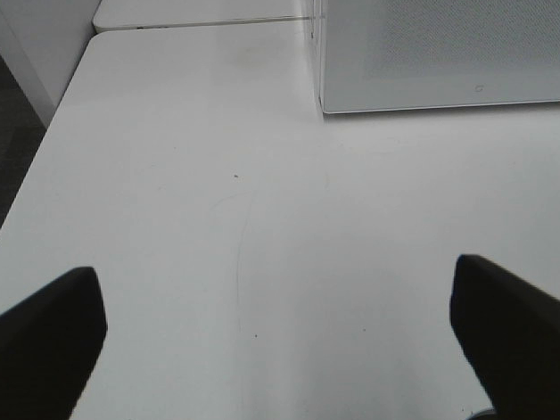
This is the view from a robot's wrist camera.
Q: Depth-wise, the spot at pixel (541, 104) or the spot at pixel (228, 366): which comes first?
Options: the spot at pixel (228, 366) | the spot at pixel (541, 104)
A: the spot at pixel (228, 366)
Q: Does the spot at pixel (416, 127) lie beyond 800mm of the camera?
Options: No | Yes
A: No
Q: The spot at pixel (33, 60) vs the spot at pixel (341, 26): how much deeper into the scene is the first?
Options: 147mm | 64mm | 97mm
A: 97mm
